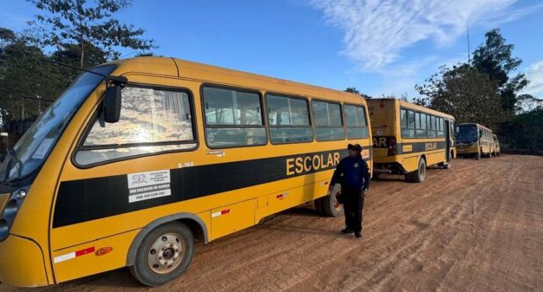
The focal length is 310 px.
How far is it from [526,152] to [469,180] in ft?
120

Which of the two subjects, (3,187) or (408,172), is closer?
(3,187)

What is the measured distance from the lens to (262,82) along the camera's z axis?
16.5 ft

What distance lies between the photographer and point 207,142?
408 cm

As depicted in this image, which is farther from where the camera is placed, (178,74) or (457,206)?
(457,206)

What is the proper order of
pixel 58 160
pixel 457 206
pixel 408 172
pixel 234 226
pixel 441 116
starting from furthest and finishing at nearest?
pixel 441 116
pixel 408 172
pixel 457 206
pixel 234 226
pixel 58 160

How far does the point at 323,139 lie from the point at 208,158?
9.66 feet

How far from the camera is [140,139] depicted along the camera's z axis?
11.5ft

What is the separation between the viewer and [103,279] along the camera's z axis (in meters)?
4.01

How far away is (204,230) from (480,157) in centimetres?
2614

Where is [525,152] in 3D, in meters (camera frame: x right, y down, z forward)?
(32.84, 0.90, 37.39)

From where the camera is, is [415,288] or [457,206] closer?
[415,288]

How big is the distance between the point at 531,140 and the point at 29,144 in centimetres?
5102

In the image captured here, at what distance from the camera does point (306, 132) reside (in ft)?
19.2

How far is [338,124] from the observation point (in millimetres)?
6835

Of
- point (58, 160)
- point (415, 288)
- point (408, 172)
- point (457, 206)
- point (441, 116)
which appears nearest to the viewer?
point (58, 160)

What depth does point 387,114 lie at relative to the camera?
9.84 m

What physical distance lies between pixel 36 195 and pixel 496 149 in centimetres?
3640

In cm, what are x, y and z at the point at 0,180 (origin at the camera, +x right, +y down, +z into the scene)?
(-268, 35, 330)

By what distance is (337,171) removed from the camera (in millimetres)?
5579

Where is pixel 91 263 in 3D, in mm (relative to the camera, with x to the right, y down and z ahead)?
(-1763, 1165, 3205)

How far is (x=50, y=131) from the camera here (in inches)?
131

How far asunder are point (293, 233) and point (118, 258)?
3.04m
